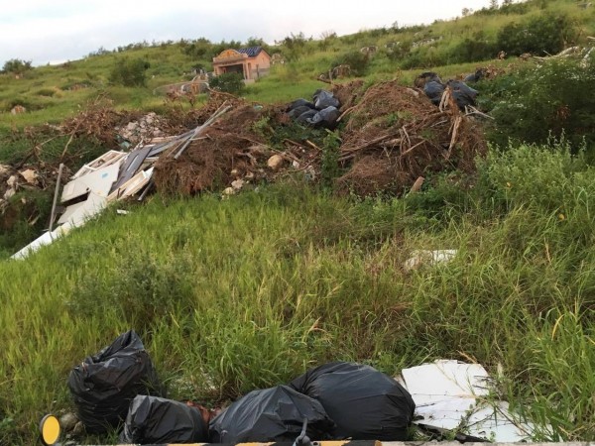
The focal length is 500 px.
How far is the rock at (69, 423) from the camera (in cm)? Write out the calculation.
Opposite edges: (60, 425), (78, 417)
True size ≈ 10.7 cm
Size in pixels = √((78 - 60)² + (425 - 417)²) = 20 px
Depth = focal length · true size / size in pixels = 500 · 10.7 / 20 = 267.5 cm
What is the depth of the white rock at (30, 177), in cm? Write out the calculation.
Opposite edges: (20, 174), (38, 174)
True size ≈ 31.8 cm
Size in pixels = 38 - 20 = 18 px
Depth = focal length · true size / size in pixels = 500 · 31.8 / 18 = 883.3 cm
